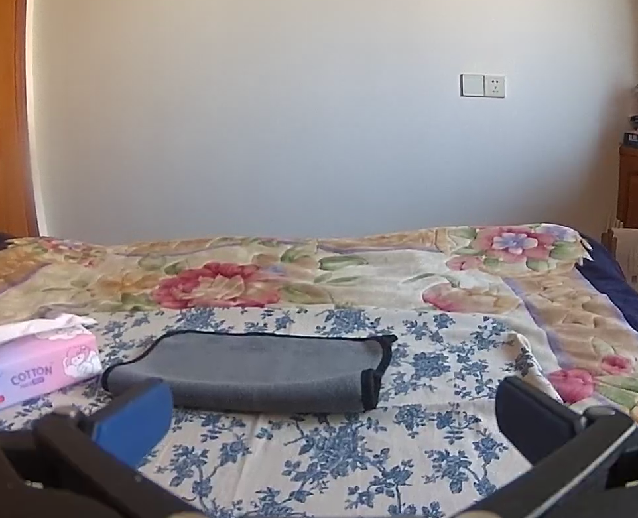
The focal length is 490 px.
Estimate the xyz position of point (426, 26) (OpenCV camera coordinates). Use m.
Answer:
(0.385, -0.844, 1.615)

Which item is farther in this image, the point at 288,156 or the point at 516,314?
the point at 288,156

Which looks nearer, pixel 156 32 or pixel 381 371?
pixel 381 371

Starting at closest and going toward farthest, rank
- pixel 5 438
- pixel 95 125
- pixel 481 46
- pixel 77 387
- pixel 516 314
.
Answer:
pixel 5 438
pixel 77 387
pixel 516 314
pixel 481 46
pixel 95 125

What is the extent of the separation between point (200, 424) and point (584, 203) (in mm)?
1743

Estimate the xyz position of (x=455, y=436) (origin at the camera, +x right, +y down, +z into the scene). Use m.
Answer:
(0.120, 0.157, 0.404)

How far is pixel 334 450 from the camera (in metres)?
0.396

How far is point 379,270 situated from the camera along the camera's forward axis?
949 millimetres

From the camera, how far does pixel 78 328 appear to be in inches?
20.25

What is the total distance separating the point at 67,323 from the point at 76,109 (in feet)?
5.531

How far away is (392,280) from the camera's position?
89.8 cm

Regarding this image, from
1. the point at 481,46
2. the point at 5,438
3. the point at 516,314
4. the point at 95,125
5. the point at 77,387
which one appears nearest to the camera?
the point at 5,438

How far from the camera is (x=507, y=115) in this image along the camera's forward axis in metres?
1.663

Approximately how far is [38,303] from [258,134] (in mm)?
1166

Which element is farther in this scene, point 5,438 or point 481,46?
point 481,46

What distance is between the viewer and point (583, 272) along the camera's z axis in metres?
0.860

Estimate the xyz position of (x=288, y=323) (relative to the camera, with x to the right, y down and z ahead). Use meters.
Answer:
(-0.042, 0.090, 0.679)

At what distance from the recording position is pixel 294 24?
65.67 inches

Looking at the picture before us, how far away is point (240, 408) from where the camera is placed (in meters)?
0.455

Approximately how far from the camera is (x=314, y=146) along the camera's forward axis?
1787 mm

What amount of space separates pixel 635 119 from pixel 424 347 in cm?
156.6

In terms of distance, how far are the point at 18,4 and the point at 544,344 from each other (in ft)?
7.477

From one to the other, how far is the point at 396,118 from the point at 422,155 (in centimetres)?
16.4
